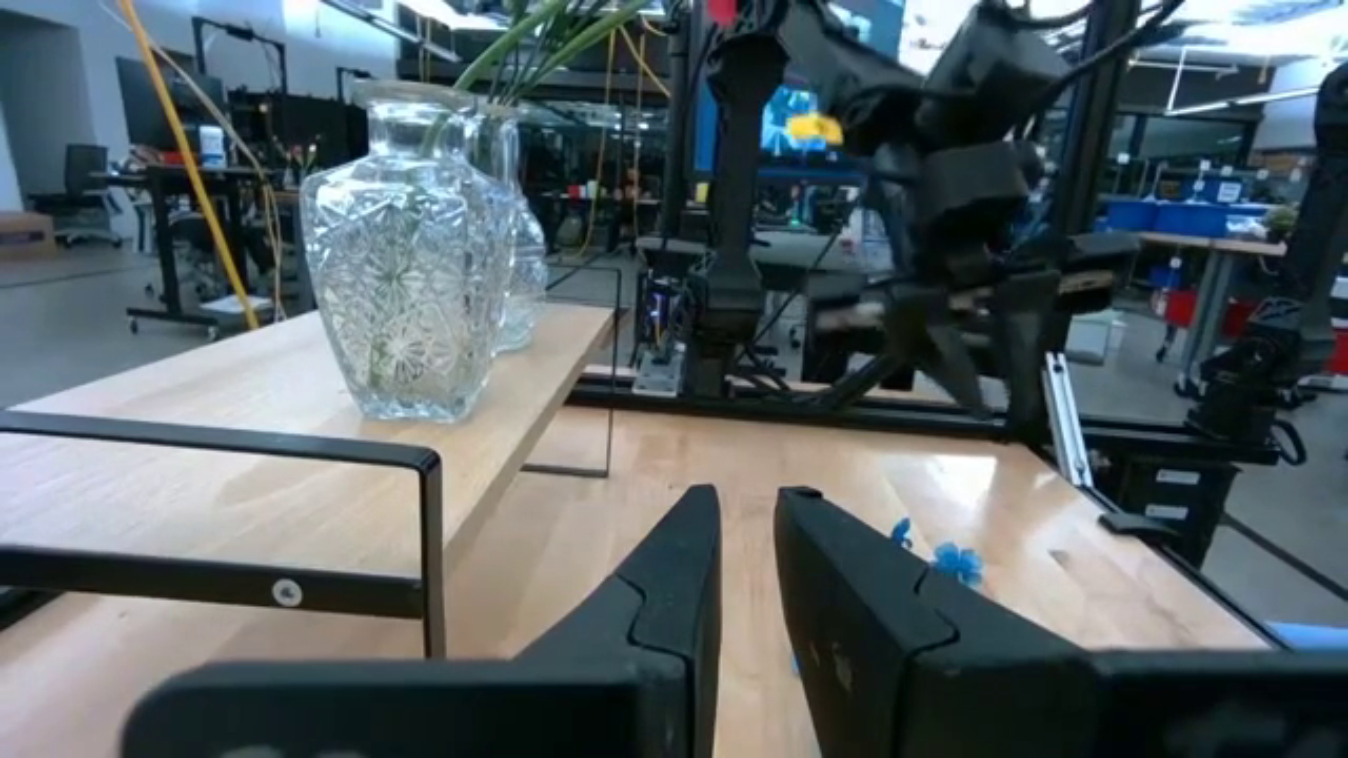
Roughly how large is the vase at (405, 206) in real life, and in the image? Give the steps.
Actual size ≈ 12.9 cm
Edge pixels: (405, 83), (405, 417)
Size in the image = 417 − 83 = 334 px
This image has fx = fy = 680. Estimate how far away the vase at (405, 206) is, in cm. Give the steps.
Depth = focal length × actual size / size in the image = 680 × 12.9 / 334 = 26.3 cm
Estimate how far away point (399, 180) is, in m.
0.248
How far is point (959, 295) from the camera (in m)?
0.390
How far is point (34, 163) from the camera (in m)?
4.499
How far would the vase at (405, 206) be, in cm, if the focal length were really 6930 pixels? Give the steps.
Depth = focal length × actual size / size in the image = 6930 × 12.9 / 334 = 267.7 cm
